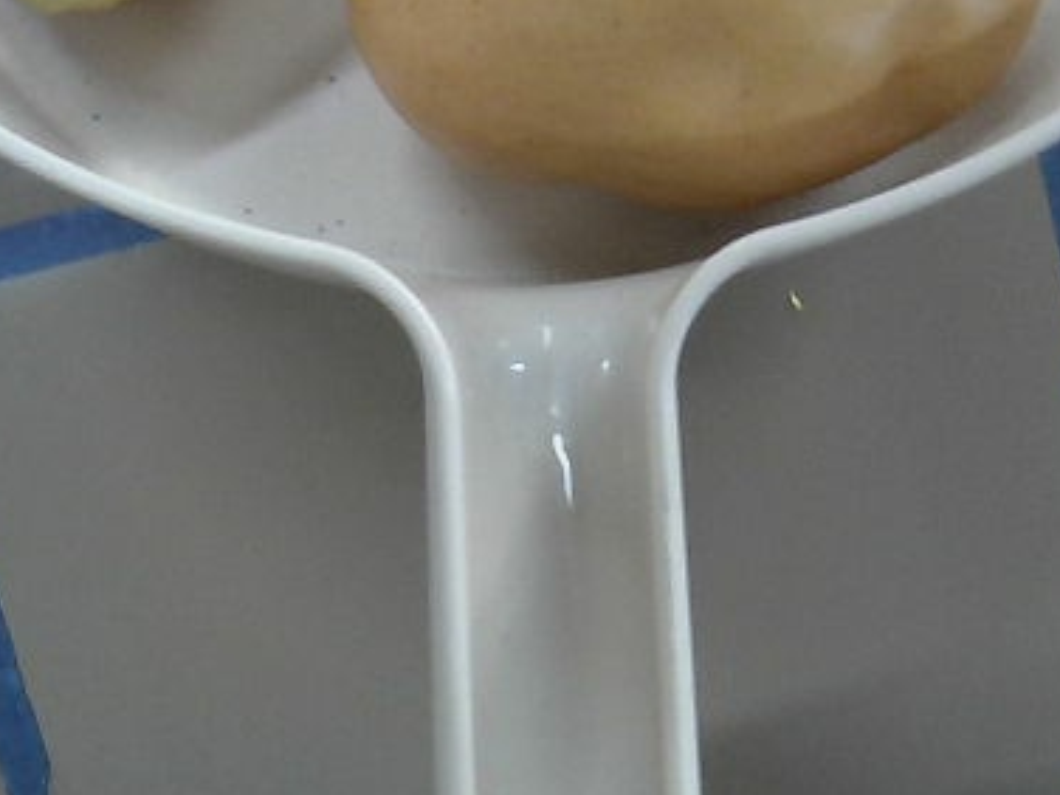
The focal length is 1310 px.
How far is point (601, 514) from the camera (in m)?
0.158
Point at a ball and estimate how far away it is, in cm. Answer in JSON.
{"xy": [692, 29], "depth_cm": 19.2}
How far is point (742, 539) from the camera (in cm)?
28.4
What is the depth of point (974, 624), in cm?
29.1
